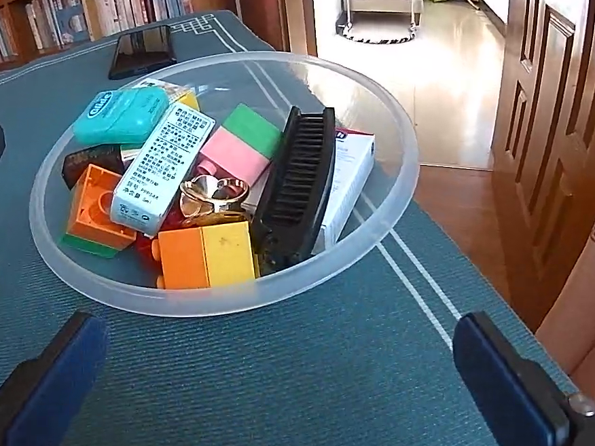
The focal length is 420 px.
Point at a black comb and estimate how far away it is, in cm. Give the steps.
Location: (293, 180)
Edges: (266, 183), (328, 200)
Size in pixels = √((328 − 266)² + (200 − 183)²) = 64 px
True size ≈ 2.9 cm
Depth = focal length × true size ÷ size in pixels = 420 × 2.9 ÷ 64 = 19.0 cm
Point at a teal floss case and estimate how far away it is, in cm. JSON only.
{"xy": [119, 116], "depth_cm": 21.0}
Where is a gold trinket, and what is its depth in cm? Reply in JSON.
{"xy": [212, 196], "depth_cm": 18.5}
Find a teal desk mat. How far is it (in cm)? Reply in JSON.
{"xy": [252, 410], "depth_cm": 15.0}
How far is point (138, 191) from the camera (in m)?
0.17
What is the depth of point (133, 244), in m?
0.20
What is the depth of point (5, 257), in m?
0.22
